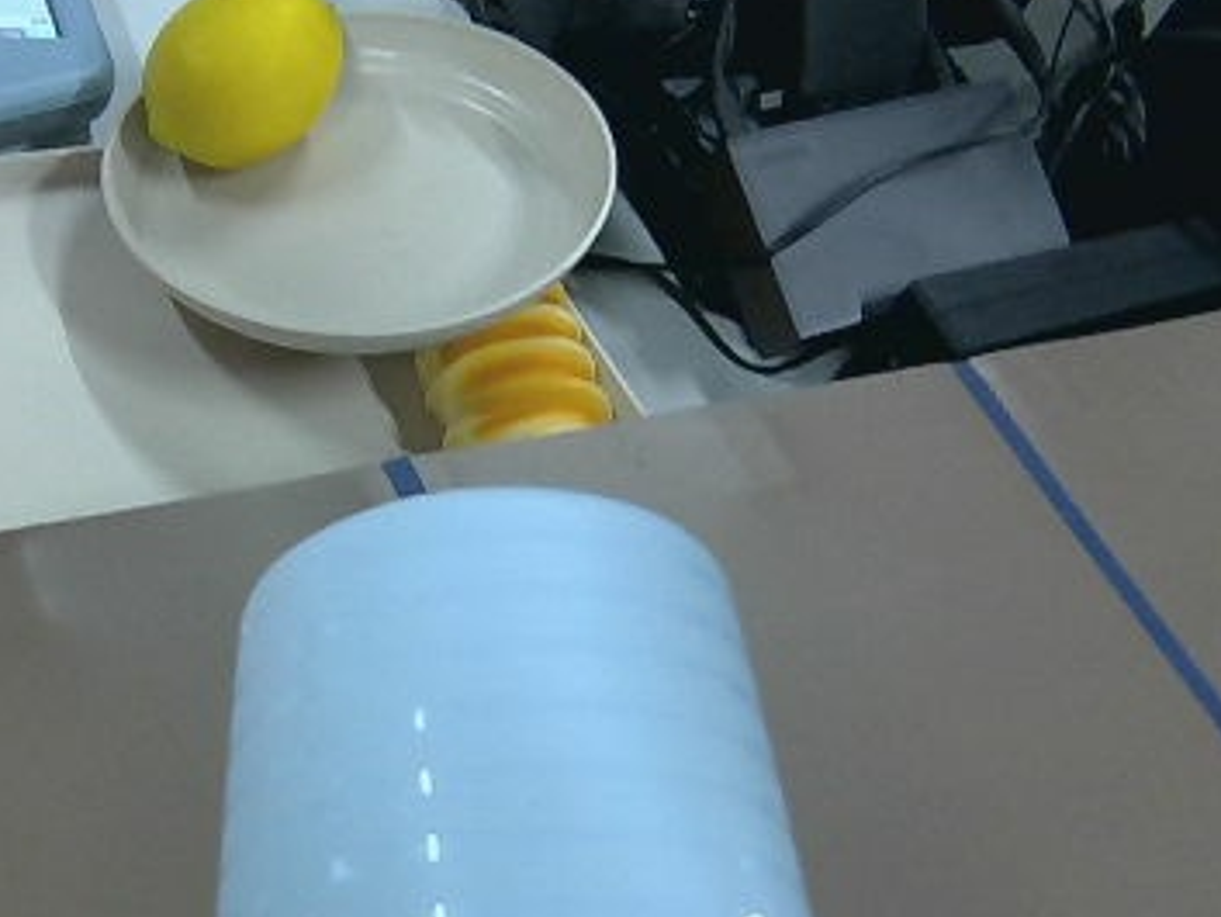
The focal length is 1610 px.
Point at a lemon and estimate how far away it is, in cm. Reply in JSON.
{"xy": [243, 70], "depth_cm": 61.3}
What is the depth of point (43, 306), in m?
0.60
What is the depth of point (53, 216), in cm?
62.6
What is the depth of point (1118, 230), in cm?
68.9
